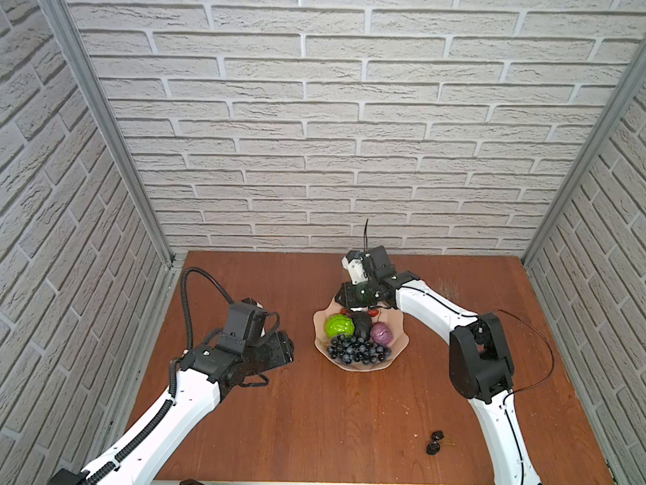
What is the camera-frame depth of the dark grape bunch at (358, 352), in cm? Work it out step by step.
Edge pixels: (327, 347), (389, 356)
Actual size ≈ 16.1 cm
Size in the image = √((389 - 327)² + (356 - 347)²) = 63 px
Focal length ≈ 380 px
Depth = focal length · actual size / size in the image = 380 · 16.1 / 63 = 97.1 cm
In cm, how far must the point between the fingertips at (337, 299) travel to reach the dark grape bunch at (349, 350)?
17.9
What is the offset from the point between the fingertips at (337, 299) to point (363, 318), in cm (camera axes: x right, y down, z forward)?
6.9, 5.3, -1.5
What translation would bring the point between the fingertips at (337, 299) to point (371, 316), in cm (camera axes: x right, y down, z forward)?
9.2, 4.8, -0.2
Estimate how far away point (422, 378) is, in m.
0.976
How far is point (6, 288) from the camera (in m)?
0.635
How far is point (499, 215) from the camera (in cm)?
116.7
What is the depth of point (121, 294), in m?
1.004
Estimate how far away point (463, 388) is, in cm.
65.1
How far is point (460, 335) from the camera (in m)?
0.620
